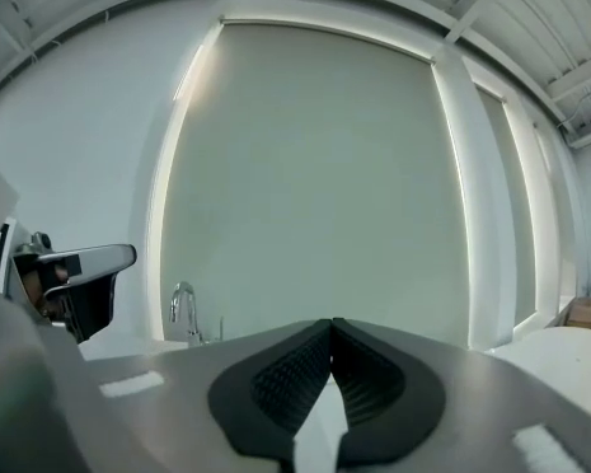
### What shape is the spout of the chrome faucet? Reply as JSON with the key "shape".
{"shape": "curved"}

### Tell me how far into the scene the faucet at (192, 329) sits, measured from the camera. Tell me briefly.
Maybe 49.6 centimetres.

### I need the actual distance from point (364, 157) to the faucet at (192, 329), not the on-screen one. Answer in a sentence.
They're about 93.6 centimetres apart.

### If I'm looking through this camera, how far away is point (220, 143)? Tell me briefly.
79.1 centimetres.

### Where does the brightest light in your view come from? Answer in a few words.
Around the edges of the window blinds.

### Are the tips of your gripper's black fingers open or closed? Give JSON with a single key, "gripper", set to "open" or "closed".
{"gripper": "closed"}

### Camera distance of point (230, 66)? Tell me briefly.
Looks like 82.9 centimetres.

